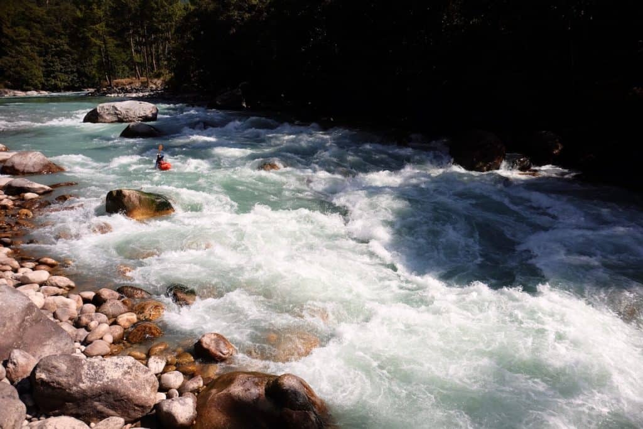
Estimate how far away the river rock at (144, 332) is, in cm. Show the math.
Opposite edges: (125, 338), (161, 328)
True size ≈ 41.9 cm
Apparent size = √((161 − 125)² + (338 − 328)²) = 37 px
Focal length ≈ 400 px
Distance from the camera = focal length × true size / apparent size = 400 × 41.9 / 37 = 453.0 cm
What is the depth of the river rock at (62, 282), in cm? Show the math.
Opposite edges: (48, 278), (75, 285)
True size ≈ 36.2 cm
Apparent size = √((75 − 48)² + (285 − 278)²) = 28 px
Distance from the camera = focal length × true size / apparent size = 400 × 36.2 / 28 = 517.1 cm
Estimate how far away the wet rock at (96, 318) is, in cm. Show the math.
Opposite edges: (75, 322), (107, 318)
True size ≈ 37.7 cm
Apparent size = √((107 − 75)² + (322 − 318)²) = 32 px
Distance from the camera = focal length × true size / apparent size = 400 × 37.7 / 32 = 471.3 cm
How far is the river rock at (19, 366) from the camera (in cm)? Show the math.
Opposite edges: (28, 352), (10, 382)
True size ≈ 29.6 cm
Apparent size = √((28 − 10)² + (382 − 352)²) = 35 px
Distance from the camera = focal length × true size / apparent size = 400 × 29.6 / 35 = 338.3 cm
